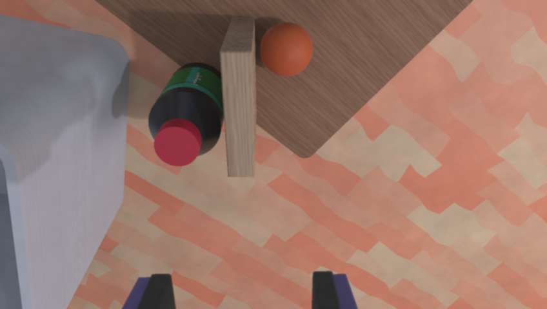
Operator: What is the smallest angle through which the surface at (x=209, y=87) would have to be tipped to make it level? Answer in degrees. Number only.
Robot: 90
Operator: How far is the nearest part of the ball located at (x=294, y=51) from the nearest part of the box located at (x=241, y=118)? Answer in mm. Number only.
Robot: 5
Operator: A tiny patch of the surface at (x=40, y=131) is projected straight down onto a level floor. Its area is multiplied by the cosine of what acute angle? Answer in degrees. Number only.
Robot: 90
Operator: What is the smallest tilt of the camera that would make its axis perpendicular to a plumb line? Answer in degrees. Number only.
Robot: 61
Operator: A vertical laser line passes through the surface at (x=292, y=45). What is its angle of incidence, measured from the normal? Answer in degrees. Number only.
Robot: 25
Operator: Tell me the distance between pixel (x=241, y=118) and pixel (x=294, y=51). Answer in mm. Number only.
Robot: 86
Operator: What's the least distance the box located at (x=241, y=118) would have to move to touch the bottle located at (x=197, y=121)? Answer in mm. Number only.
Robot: 7
